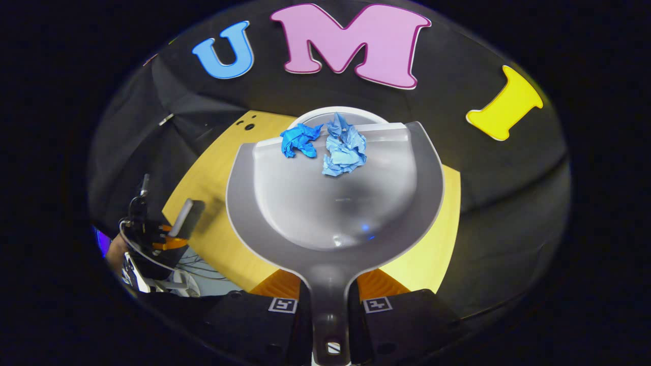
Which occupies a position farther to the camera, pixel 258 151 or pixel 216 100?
pixel 216 100

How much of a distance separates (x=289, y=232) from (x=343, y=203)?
0.062 meters

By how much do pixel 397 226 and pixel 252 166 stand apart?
16.9 cm

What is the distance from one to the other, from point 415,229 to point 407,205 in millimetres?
32

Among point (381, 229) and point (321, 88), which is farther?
point (321, 88)

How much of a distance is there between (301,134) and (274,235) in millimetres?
119

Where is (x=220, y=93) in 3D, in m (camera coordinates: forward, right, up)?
(0.520, -0.497, 0.498)

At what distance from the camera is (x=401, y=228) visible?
0.122 m

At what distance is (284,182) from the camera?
168mm

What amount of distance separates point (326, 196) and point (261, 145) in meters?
0.107

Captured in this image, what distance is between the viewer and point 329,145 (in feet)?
0.528

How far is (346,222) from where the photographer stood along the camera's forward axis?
0.145m

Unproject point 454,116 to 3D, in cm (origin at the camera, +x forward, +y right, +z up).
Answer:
(26.8, 31.3, 19.5)

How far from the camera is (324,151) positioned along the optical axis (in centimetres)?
16.7

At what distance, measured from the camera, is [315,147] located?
0.169 m

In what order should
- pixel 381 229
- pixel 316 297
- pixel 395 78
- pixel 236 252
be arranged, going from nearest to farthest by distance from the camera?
pixel 316 297 < pixel 381 229 < pixel 395 78 < pixel 236 252

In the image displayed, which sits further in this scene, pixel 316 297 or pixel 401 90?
pixel 401 90

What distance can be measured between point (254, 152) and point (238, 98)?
25.57 inches

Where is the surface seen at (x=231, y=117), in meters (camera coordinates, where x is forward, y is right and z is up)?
(0.717, -0.529, 0.439)

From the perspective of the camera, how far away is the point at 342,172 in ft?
0.525

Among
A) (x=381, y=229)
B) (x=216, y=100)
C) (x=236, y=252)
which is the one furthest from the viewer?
(x=216, y=100)

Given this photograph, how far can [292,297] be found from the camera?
0.073 m

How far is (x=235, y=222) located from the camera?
0.121 meters
